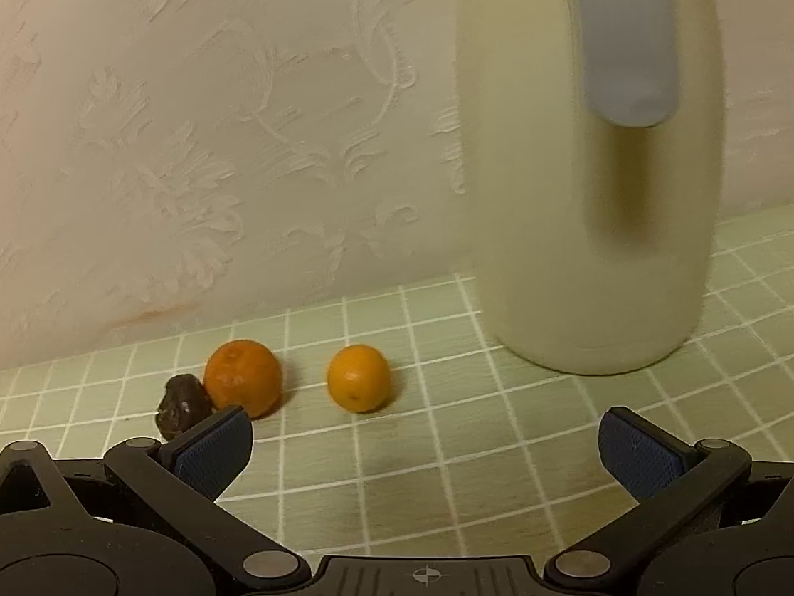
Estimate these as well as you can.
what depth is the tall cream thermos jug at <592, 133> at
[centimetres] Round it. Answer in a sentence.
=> The tall cream thermos jug at <592, 133> has a depth from the camera of 19 centimetres.
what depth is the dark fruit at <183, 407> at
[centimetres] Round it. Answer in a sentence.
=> The dark fruit at <183, 407> has a depth from the camera of 24 centimetres.
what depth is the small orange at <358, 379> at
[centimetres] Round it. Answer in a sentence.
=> The small orange at <358, 379> has a depth from the camera of 25 centimetres.
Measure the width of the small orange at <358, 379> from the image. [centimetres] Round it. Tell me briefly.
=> In reality, the small orange at <358, 379> is 3 centimetres wide.
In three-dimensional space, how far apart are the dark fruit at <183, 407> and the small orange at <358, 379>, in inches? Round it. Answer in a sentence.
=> Taking depth into account, the dark fruit at <183, 407> and the small orange at <358, 379> are 4 inches apart.
